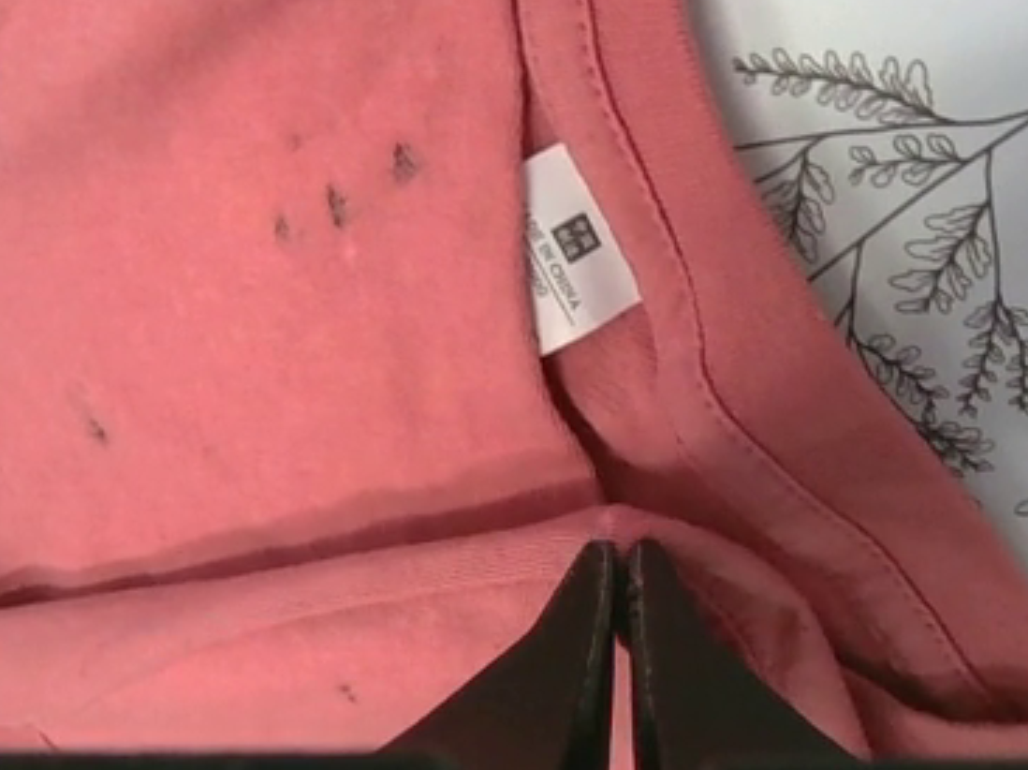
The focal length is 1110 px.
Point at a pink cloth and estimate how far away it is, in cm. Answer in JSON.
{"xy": [155, 425], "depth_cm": 22.1}
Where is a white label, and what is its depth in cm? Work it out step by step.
Location: (585, 285)
Edge pixels: (525, 185), (594, 329)
Size in pixels = √((594 - 525)² + (329 - 185)²) = 160 px
Actual size ≈ 2.3 cm
Depth = focal length · actual size / size in pixels = 1110 · 2.3 / 160 = 16.0 cm
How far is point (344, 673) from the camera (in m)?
0.219
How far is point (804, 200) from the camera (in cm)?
14.3
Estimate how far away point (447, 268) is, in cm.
16.8
